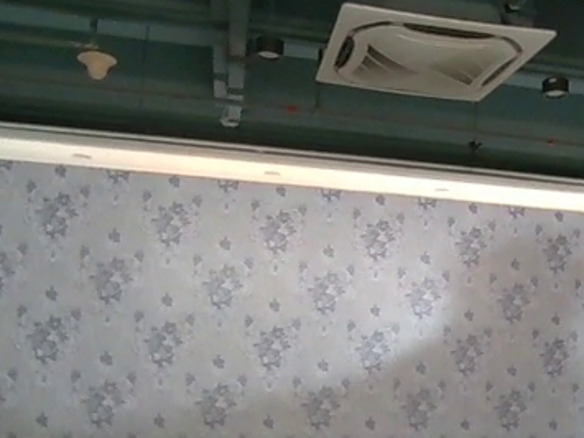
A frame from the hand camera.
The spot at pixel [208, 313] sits 0.712 metres from the camera.
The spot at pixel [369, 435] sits 0.711 metres from the camera.
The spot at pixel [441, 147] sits 0.697 metres from the camera.
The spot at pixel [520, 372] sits 0.743 metres from the camera.
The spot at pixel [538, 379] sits 0.744 metres from the camera.
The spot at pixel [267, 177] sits 0.726 metres from the camera.
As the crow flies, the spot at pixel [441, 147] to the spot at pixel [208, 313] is 0.311 metres.
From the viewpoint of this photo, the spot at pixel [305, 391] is 0.711 metres away.
